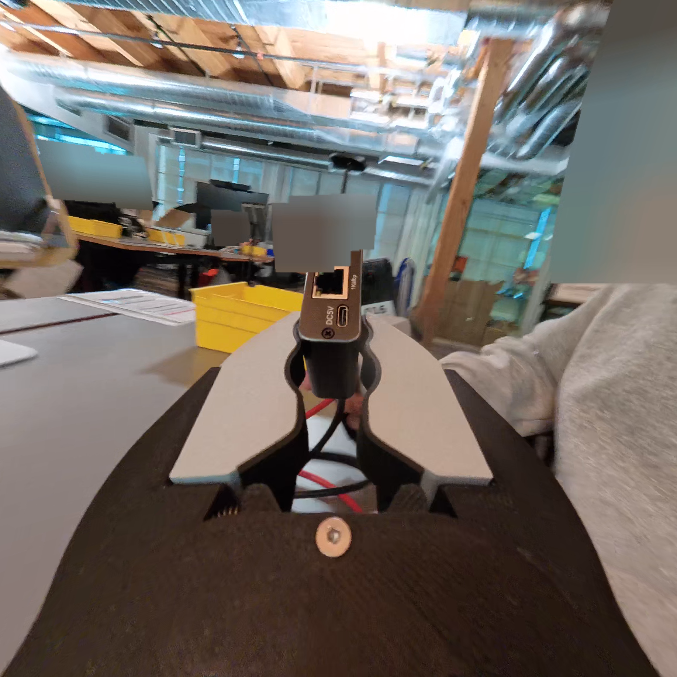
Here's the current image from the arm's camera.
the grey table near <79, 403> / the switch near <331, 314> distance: 35.8 centimetres
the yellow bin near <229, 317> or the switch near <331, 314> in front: the switch
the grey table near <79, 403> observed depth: 31.9 centimetres
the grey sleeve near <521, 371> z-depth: 35.3 centimetres
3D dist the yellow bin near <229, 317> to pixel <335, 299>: 43.7 centimetres
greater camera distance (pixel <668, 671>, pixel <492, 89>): pixel <492, 89>
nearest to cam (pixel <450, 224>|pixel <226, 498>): pixel <226, 498>
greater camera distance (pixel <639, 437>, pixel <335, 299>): pixel <639, 437>
